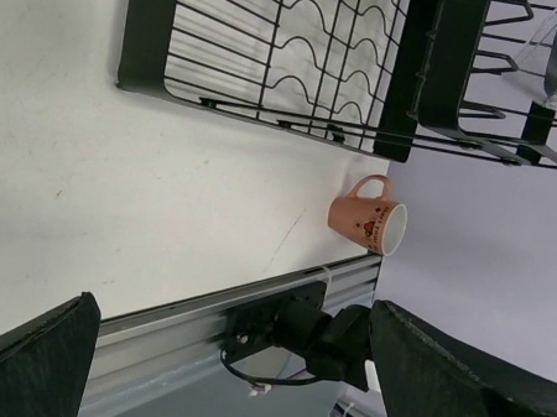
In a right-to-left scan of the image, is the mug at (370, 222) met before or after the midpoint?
before
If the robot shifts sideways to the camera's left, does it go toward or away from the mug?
away from
